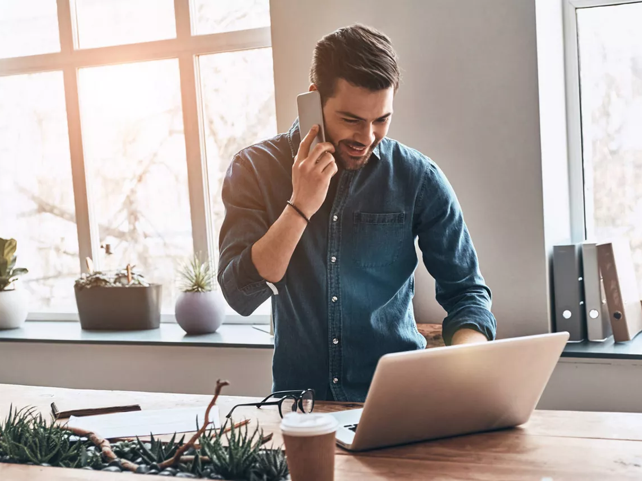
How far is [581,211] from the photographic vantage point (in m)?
2.87

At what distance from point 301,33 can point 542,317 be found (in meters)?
1.42

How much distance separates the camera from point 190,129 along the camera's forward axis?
3.39 meters

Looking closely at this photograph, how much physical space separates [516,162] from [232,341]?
4.38ft

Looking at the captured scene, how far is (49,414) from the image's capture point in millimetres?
1592

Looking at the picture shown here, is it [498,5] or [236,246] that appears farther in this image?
[498,5]

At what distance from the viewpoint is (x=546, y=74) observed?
2607 millimetres

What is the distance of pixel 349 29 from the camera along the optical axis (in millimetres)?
1697

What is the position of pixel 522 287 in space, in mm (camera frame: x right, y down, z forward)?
(726, 169, 2541)

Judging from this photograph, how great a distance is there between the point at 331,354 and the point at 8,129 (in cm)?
282

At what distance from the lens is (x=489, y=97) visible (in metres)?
2.53

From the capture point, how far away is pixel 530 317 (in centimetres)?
254

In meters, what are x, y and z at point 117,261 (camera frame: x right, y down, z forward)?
(-1.04, 0.11, 3.62)

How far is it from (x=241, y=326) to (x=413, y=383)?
7.37 feet

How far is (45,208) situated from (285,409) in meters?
2.70

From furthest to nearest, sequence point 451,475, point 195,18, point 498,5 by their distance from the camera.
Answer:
1. point 195,18
2. point 498,5
3. point 451,475

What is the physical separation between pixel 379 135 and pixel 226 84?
1.81 m

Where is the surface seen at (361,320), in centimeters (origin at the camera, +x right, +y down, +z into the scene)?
(10, 20, 175)

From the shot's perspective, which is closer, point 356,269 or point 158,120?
point 356,269

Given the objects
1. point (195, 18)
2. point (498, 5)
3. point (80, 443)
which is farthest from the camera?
point (195, 18)

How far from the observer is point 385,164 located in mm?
1839

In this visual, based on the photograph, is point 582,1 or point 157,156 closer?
point 582,1

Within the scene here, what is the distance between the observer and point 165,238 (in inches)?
138
